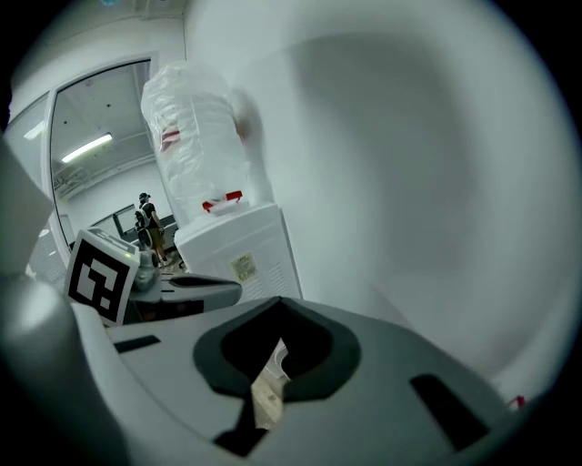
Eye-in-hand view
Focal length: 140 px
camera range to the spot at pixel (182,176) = 27.3 cm.
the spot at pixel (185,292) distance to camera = 12.0 cm.
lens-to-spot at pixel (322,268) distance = 35.1 cm.
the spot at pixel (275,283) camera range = 40.5 cm.
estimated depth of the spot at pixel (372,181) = 18.3 cm.
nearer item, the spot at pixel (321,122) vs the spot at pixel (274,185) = The spot at pixel (321,122).
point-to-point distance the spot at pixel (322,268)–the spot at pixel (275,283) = 15.4 cm.
